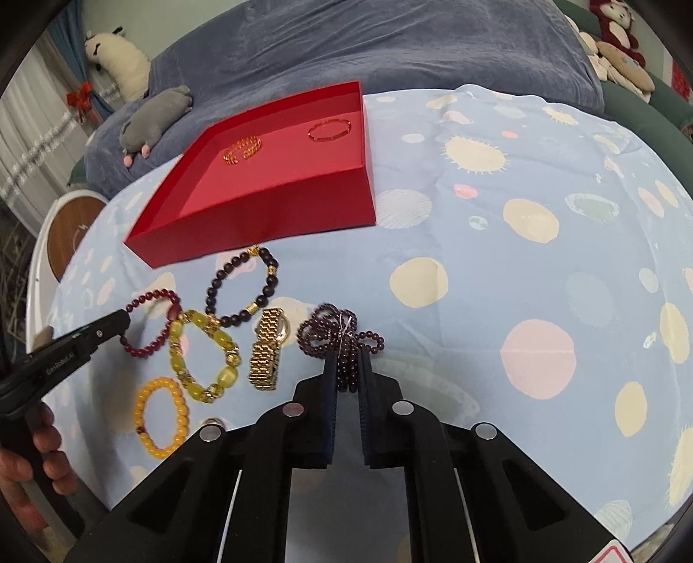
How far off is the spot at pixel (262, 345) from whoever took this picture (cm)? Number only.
15.0
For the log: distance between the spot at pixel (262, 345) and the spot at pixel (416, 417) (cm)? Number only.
10.4
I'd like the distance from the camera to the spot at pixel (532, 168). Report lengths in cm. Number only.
18.8
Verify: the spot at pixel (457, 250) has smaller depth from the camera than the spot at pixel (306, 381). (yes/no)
no
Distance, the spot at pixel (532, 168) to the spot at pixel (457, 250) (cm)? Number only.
13.9
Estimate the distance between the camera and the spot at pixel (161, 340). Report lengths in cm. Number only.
18.1
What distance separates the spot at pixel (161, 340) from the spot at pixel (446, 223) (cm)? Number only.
23.9
